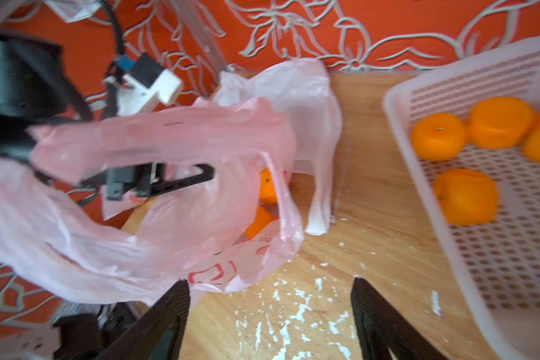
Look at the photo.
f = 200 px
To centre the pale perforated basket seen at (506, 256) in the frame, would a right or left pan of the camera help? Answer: right
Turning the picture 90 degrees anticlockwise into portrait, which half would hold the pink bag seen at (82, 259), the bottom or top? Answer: bottom
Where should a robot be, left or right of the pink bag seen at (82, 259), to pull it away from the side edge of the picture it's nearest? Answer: right
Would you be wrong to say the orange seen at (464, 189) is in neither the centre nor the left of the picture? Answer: no
